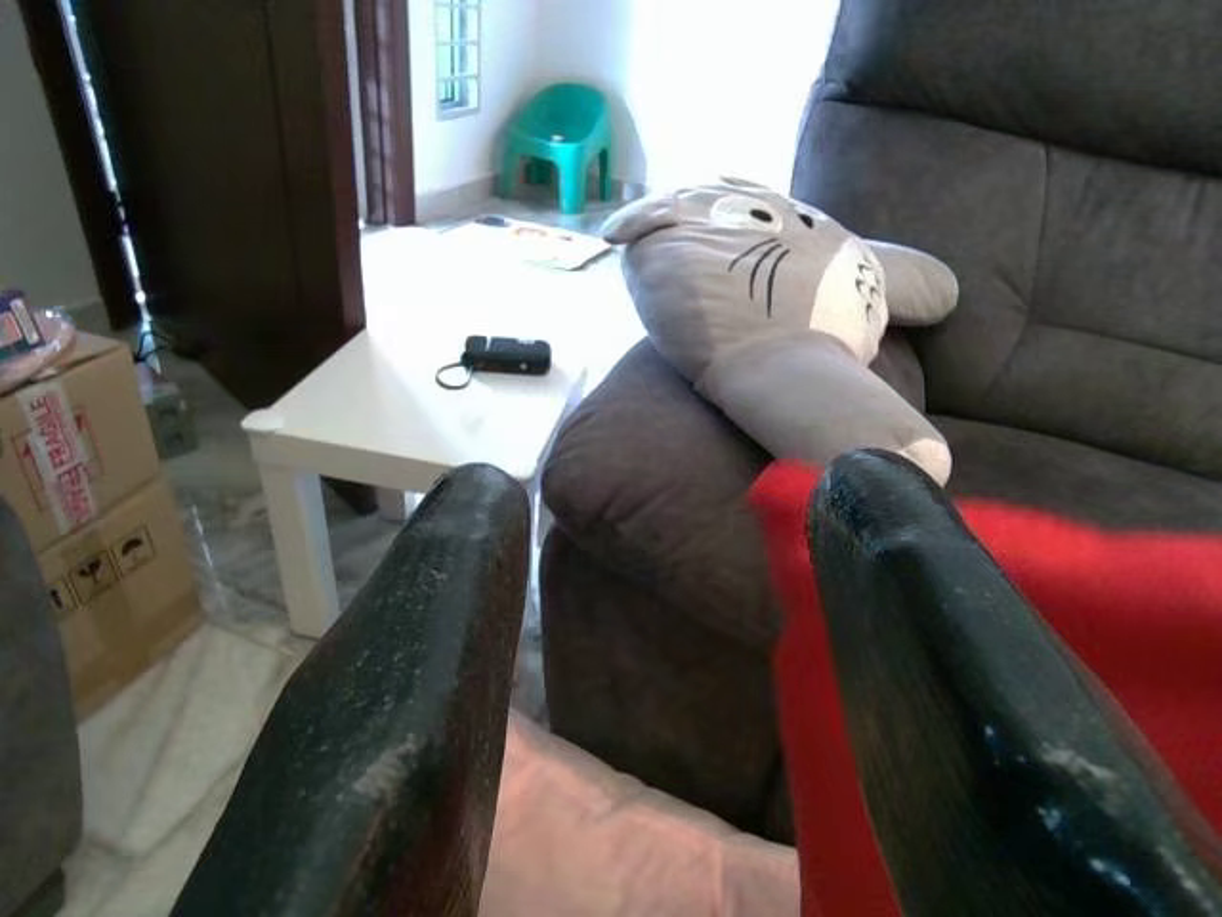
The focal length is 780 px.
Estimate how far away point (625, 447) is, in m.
0.55
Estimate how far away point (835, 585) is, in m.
0.09
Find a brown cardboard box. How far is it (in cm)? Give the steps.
Position in the image: (79, 449)
Opposite edges: (40, 382), (115, 503)
Size in the image = √((115 - 40)² + (503 - 382)²) = 142 px
Actual size ≈ 16.3 cm
Distance from the camera = focal length · actual size / size in the image = 780 · 16.3 / 142 = 89.5 cm
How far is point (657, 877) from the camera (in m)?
0.56
